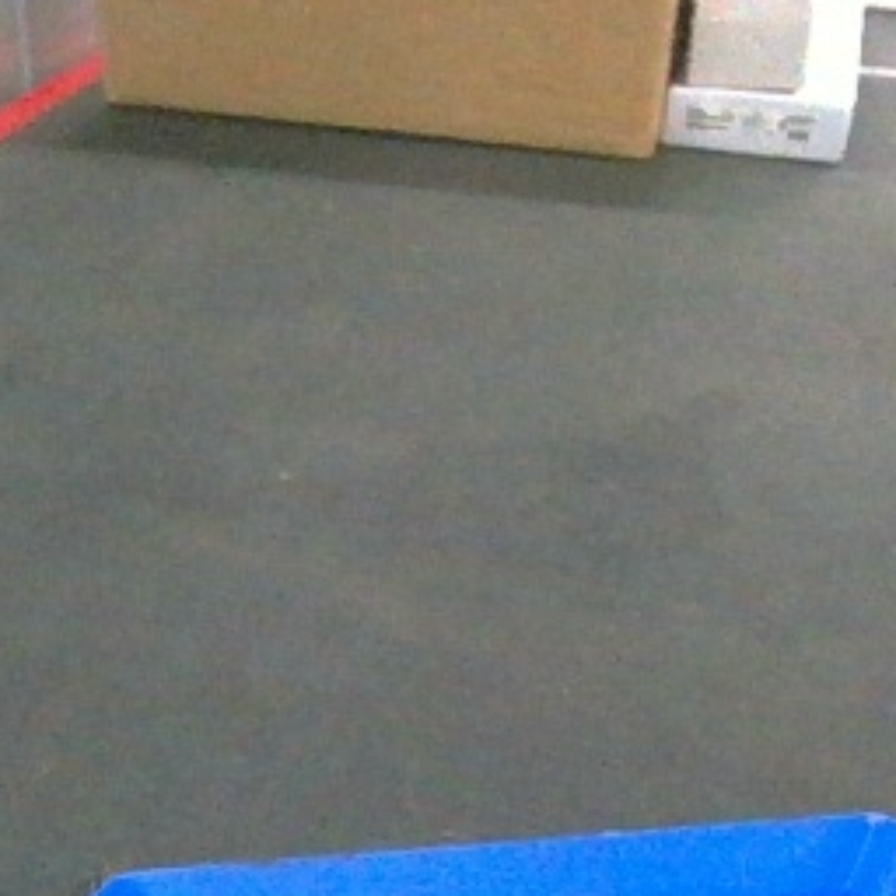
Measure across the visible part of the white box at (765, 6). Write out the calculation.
True size ≈ 8.9 cm
Edges: (693, 1), (811, 10)
Size in pixels = √((811 - 693)² + (10 - 1)²) = 118 px
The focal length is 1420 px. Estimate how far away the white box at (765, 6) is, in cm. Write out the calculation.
Depth = focal length · true size / size in pixels = 1420 · 8.9 / 118 = 107.1 cm
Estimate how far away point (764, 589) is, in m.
0.609
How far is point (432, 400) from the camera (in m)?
0.761
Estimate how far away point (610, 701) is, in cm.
54.2
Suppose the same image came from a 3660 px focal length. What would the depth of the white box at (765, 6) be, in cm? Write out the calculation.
Depth = focal length · true size / size in pixels = 3660 · 8.9 / 118 = 276.1 cm
